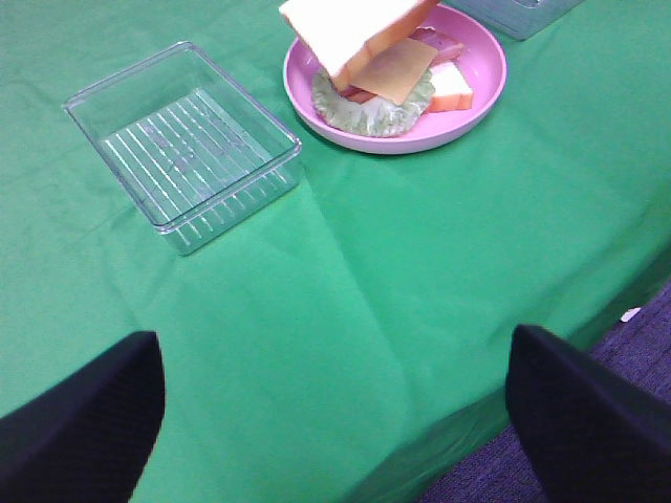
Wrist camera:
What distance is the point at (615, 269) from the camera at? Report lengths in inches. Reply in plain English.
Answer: The depth of the point at (615, 269) is 15.8 inches.
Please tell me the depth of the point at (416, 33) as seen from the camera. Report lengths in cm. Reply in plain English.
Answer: The z-distance from the camera to the point at (416, 33) is 52.1 centimetres.
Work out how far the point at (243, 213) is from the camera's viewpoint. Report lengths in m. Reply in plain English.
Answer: The point at (243, 213) sits 0.428 metres from the camera.
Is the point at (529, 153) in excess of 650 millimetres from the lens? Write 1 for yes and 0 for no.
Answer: 0
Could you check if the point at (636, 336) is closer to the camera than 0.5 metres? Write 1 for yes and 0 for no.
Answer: 0
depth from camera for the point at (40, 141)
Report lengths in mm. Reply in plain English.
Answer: From the viewpoint of this photo, the point at (40, 141) is 504 millimetres away.
